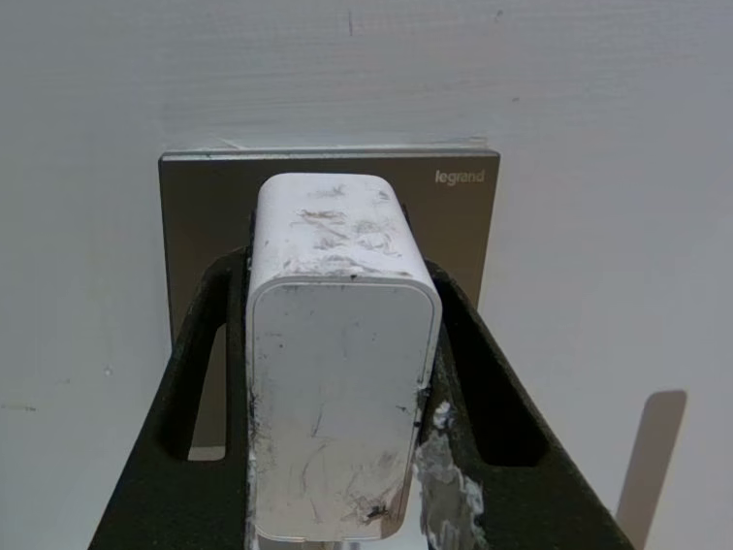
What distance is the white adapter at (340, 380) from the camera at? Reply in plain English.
Relative to the camera, the white adapter at (340, 380) sits at a depth of 101 mm.
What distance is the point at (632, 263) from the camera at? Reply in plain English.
Relative to the camera, the point at (632, 263) sits at a depth of 203 mm.
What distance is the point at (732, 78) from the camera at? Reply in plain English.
Relative to the camera, the point at (732, 78) sits at a depth of 186 mm.
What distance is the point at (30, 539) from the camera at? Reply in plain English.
Relative to the camera, the point at (30, 539) sits at a depth of 208 mm.
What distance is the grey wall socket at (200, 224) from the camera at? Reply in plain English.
Relative to the camera, the grey wall socket at (200, 224) sits at a depth of 166 mm.
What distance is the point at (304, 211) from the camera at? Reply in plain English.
Relative to the camera, the point at (304, 211) sits at a depth of 113 mm.
